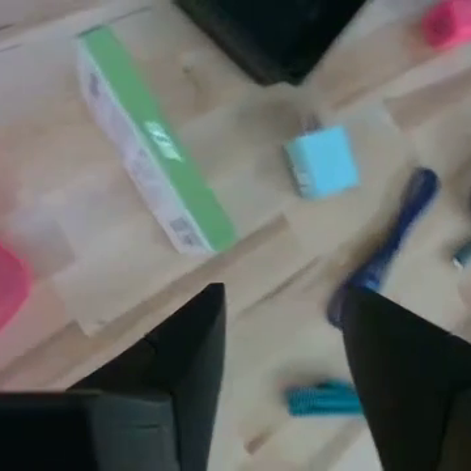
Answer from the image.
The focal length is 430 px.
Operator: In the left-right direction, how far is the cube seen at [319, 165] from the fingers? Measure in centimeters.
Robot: The left/right gap between the gripper fingers and the cube seen at [319, 165] measures 3.6cm right.
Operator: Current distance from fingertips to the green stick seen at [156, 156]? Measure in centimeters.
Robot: Measured at the fingertips, my distance to the green stick seen at [156, 156] is 11.1cm.
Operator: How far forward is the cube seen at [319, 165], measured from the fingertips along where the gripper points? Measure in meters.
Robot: Only counting the approach direction, the cube seen at [319, 165] is forward of the fingertip plane by 0.193m.
